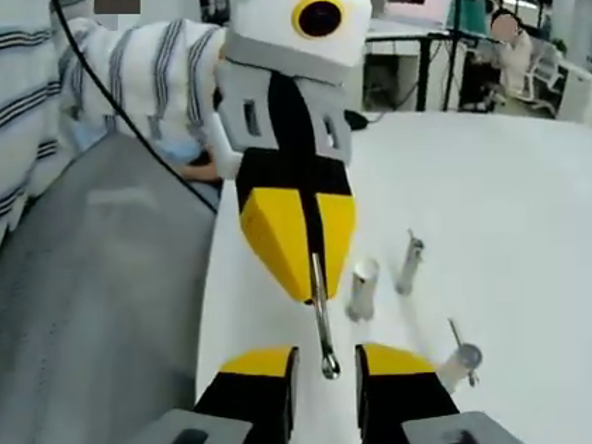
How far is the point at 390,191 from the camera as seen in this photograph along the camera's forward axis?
0.381 m

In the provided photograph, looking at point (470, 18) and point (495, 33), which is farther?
point (495, 33)

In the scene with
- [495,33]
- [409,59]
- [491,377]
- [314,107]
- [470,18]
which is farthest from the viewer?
[409,59]

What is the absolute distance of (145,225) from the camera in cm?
28.3

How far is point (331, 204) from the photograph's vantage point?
0.135 metres

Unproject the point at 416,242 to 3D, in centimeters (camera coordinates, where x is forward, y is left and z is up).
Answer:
(22.8, -9.8, -1.7)

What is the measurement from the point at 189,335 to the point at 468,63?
2496 millimetres

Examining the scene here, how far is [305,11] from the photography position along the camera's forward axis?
0.120 metres

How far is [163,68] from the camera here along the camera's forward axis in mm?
230

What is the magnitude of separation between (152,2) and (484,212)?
4.481 metres

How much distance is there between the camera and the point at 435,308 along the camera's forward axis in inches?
9.70

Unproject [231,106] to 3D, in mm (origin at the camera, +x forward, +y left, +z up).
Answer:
(135, 32, 56)

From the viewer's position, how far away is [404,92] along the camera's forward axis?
2.104 meters

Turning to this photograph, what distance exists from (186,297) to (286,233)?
0.699 feet

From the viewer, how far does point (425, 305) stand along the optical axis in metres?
0.251

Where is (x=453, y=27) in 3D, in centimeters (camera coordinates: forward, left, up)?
(137.3, -96.0, 121.7)

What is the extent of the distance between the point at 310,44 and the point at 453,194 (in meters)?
0.315

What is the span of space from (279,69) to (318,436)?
0.805 ft

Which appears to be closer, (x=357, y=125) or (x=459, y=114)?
(x=357, y=125)

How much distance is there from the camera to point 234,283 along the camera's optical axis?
29.2 centimetres

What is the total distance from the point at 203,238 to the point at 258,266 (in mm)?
86

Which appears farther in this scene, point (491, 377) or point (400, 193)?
point (400, 193)

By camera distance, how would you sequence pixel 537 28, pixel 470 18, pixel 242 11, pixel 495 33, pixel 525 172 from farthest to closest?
pixel 537 28
pixel 495 33
pixel 470 18
pixel 525 172
pixel 242 11
